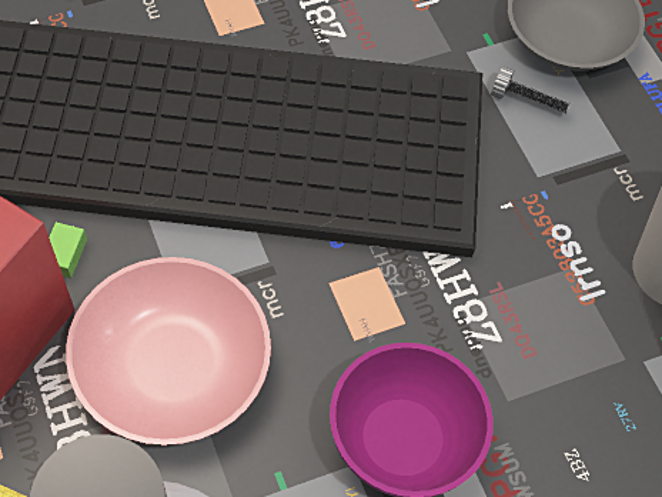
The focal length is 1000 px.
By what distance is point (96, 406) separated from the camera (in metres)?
0.518

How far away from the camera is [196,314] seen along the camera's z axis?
0.565m

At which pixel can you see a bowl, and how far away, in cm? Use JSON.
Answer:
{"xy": [411, 420], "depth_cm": 54.5}

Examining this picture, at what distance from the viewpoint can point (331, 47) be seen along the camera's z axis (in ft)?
2.211

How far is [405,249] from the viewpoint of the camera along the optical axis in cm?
59.9

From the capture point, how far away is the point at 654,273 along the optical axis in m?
0.578

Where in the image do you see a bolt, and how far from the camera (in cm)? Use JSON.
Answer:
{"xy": [517, 89], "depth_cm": 65.2}

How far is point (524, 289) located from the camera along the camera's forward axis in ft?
1.951

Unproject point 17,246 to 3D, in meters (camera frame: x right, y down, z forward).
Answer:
(-0.150, -0.001, 0.474)

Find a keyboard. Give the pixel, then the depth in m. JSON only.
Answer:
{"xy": [197, 133], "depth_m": 0.612}

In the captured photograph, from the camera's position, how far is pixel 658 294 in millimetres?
589

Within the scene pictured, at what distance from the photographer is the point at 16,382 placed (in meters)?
0.543

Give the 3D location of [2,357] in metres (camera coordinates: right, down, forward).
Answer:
(-0.172, 0.057, 0.513)
